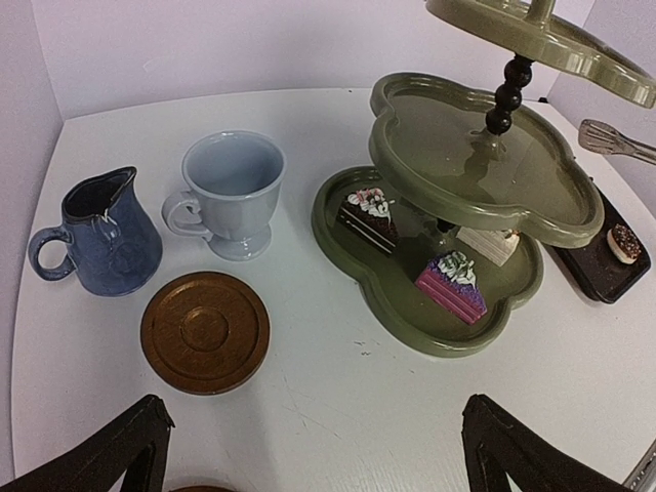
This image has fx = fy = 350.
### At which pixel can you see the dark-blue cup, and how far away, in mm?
(x=97, y=236), 242 mm

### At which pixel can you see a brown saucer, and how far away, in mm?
(x=206, y=330), 273 mm

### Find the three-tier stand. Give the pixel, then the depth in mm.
(x=451, y=144), 275 mm

